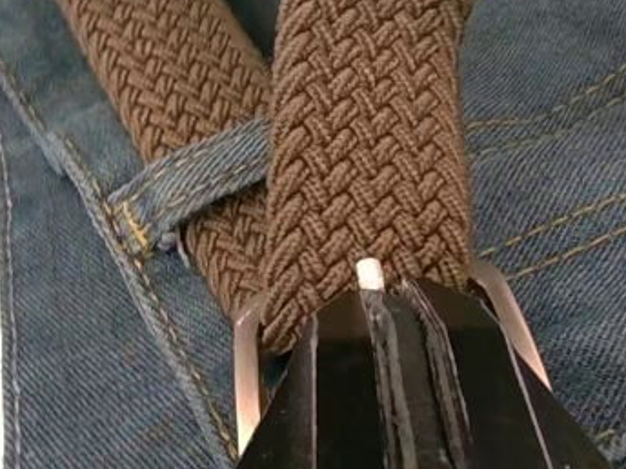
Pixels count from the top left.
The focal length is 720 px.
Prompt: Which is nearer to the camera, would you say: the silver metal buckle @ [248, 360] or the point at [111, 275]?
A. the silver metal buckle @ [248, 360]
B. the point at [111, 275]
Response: A. the silver metal buckle @ [248, 360]

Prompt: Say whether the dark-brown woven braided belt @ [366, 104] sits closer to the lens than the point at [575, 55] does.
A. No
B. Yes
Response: B. Yes

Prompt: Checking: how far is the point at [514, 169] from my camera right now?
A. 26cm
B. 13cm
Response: B. 13cm

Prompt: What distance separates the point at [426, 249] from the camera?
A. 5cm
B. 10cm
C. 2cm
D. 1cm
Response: B. 10cm

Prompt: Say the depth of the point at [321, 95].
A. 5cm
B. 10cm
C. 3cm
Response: B. 10cm

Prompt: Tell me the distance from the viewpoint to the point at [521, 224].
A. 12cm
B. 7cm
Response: A. 12cm

